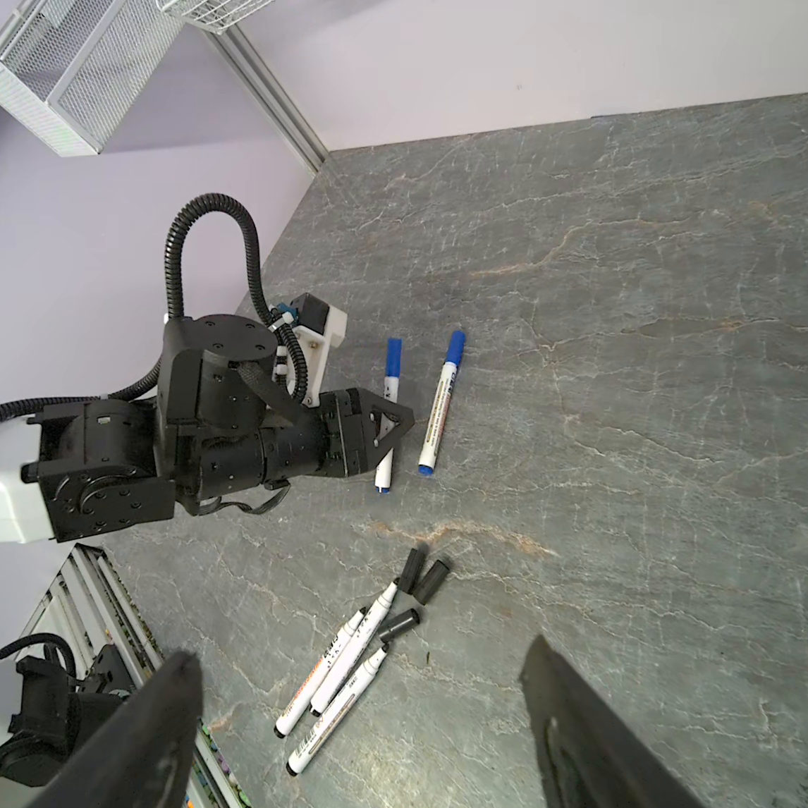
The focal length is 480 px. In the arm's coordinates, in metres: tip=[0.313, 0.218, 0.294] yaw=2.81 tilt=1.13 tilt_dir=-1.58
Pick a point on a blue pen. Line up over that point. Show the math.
Blue pen: at (456, 339)
Where the gripper would land: (611, 708)
Offset right in the image ≈ -0.062 m
Offset up in the image ≈ 0.294 m
Image right, in the arm's axes = (cos(yaw), sin(yaw)) = (cos(2.81), sin(2.81)) = (-0.946, 0.326)
Image up, in the arm's axes = (-sin(yaw), cos(yaw)) = (-0.326, -0.946)
Move = offset right × image right + offset up × image up = -0.062 × (-0.946, 0.326) + 0.294 × (-0.326, -0.946) = (-0.037, -0.298) m
Target = tip + move = (0.313, 0.218) + (-0.037, -0.298) = (0.276, -0.080) m
Distance to move = √((-0.037)² + (-0.298)²) = 0.300 m
Lined up before moving (within 0.02 m)? 0.300 ≥ 0.02, so no
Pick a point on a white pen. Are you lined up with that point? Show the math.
White pen: at (315, 680)
Where the gripper would land: (611, 708)
Offset right in the image ≈ -0.227 m
Offset up in the image ≈ 0.023 m
Image right, in the arm's axes = (cos(yaw), sin(yaw)) = (cos(2.81), sin(2.81)) = (-0.946, 0.326)
Image up, in the arm's axes = (-sin(yaw), cos(yaw)) = (-0.326, -0.946)
Move = offset right × image right + offset up × image up = -0.227 × (-0.946, 0.326) + 0.023 × (-0.326, -0.946) = (0.207, -0.096) m
Target = tip + move = (0.313, 0.218) + (0.207, -0.096) = (0.520, 0.122) m
Distance to move = √(0.207² + (-0.096)²) = 0.228 m
Lined up (within 0.02 m)? 0.228 ≥ 0.02, so no
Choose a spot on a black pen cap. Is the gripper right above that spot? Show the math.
Black pen cap: at (433, 579)
Where the gripper would land: (611, 708)
Offset right in the image ≈ -0.110 m
Offset up in the image ≈ 0.086 m
Image right, in the arm's axes = (cos(yaw), sin(yaw)) = (cos(2.81), sin(2.81)) = (-0.946, 0.326)
Image up, in the arm's axes = (-sin(yaw), cos(yaw)) = (-0.326, -0.946)
Move = offset right × image right + offset up × image up = -0.110 × (-0.946, 0.326) + 0.086 × (-0.326, -0.946) = (0.076, -0.117) m
Target = tip + move = (0.313, 0.218) + (0.076, -0.117) = (0.389, 0.101) m
Distance to move = √(0.076² + (-0.117)²) = 0.140 m
Lined up (within 0.02 m)? 0.140 ≥ 0.02, so no
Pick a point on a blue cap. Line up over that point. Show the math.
Blue cap: at (395, 342)
Where the gripper would land: (611, 708)
Offset right in the image ≈ -0.128 m
Offset up in the image ≈ 0.319 m
Image right, in the arm's axes = (cos(yaw), sin(yaw)) = (cos(2.81), sin(2.81)) = (-0.946, 0.326)
Image up, in the arm's axes = (-sin(yaw), cos(yaw)) = (-0.326, -0.946)
Move = offset right × image right + offset up × image up = -0.128 × (-0.946, 0.326) + 0.319 × (-0.326, -0.946) = (0.017, -0.344) m
Target = tip + move = (0.313, 0.218) + (0.017, -0.344) = (0.330, -0.126) m
Distance to move = √(0.017² + (-0.344)²) = 0.344 m
Lined up before moving (within 0.02 m)? 0.344 ≥ 0.02, so no
